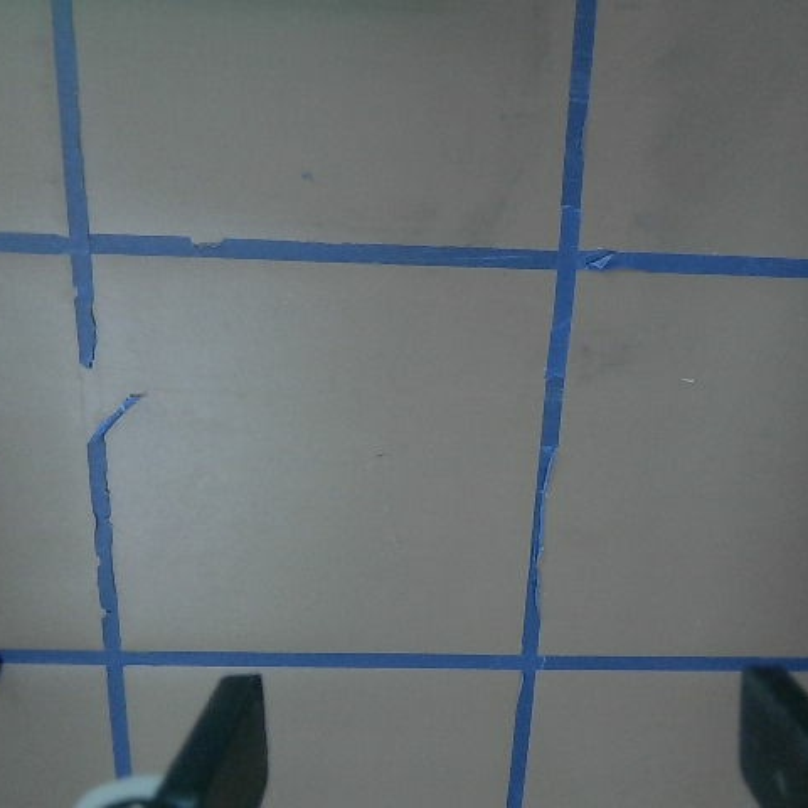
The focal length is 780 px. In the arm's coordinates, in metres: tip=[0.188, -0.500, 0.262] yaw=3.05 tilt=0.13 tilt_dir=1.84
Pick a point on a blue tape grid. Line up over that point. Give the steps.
Blue tape grid: pixel (78, 244)
Going straight down, the gripper lands at: (441, 404)
Error right in the picture ≈ -0.178 m
Error up in the picture ≈ 0.088 m
Picture right, in the arm's axes = (cos(yaw), sin(yaw)) = (cos(3.05), sin(3.05)) = (-0.996, 0.091)
Picture up, in the arm's axes = (-sin(yaw), cos(yaw)) = (-0.091, -0.996)
Move = error right × picture right + error up × picture up = -0.178 × (-0.996, 0.091) + 0.088 × (-0.091, -0.996) = (0.169, -0.104) m
Goal = tip + move = (0.188, -0.500) + (0.169, -0.104) = (0.357, -0.604) m
Distance to move = √(0.169² + (-0.104)²) = 0.198 m
Lined up to begin with (within 0.02 m)? 0.198 ≥ 0.02, so no
